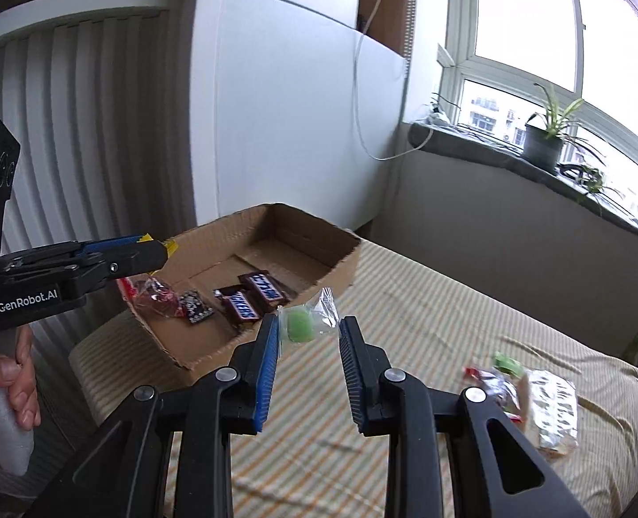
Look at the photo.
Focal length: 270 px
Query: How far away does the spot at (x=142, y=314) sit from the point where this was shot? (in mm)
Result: 253 millimetres, roughly.
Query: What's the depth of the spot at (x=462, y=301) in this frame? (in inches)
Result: About 13.8 inches.
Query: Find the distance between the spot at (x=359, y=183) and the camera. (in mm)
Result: 684 millimetres.
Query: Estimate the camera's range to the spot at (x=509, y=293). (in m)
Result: I'd estimate 0.688 metres.
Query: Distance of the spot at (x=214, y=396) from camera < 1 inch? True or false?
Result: False
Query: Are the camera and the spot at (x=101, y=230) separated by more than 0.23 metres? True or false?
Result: True
